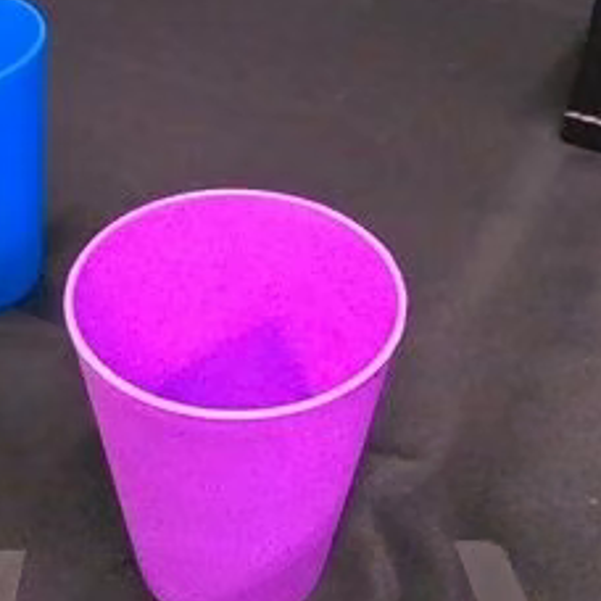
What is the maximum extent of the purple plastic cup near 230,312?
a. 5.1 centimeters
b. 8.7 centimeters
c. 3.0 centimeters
b
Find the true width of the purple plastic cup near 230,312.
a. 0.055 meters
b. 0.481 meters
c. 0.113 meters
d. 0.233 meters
a
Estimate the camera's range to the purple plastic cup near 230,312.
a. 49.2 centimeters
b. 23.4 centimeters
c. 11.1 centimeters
b
